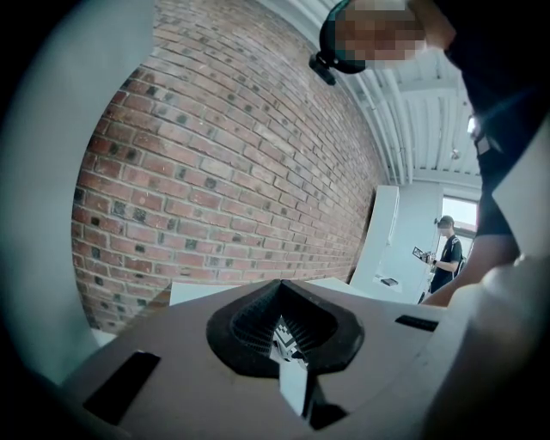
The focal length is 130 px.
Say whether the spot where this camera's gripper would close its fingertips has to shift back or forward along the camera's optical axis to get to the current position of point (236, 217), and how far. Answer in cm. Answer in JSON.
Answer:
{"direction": "forward", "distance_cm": 39.8}

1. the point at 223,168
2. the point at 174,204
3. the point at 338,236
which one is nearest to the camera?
the point at 174,204

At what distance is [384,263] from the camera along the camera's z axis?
1911mm

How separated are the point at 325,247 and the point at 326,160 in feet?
2.072

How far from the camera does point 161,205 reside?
0.340 metres

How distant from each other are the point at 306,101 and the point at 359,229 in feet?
4.429

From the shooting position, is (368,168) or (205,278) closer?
(205,278)

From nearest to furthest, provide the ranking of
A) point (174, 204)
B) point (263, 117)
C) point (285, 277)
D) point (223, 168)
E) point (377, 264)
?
point (174, 204) → point (223, 168) → point (263, 117) → point (285, 277) → point (377, 264)

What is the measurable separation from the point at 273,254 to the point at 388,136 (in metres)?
1.997

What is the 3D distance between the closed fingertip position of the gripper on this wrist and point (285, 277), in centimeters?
70.5

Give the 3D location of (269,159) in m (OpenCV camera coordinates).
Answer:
(-0.036, -0.260, 0.542)

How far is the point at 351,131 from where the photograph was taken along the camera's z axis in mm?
924

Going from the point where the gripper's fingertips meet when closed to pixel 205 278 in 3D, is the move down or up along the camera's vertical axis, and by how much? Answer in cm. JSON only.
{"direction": "down", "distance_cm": 19.7}

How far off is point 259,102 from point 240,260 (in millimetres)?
709

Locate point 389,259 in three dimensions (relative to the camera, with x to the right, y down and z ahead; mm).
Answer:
(2032, 756, 1867)

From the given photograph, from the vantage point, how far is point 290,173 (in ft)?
2.042

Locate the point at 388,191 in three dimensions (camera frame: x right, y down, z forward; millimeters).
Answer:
(1333, -327, 1262)

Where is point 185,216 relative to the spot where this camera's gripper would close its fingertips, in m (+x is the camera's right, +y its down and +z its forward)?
(-0.326, -0.061, 0.283)

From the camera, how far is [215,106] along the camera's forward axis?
36.4cm

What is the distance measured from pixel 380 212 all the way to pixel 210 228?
1.690m

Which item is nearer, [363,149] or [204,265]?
[204,265]

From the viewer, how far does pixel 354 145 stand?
987 mm

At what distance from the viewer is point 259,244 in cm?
59.2

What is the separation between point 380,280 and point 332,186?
132.9 centimetres

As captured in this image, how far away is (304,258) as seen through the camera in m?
0.816

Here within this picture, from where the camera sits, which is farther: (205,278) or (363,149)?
(363,149)

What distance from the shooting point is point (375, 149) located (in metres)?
1.394
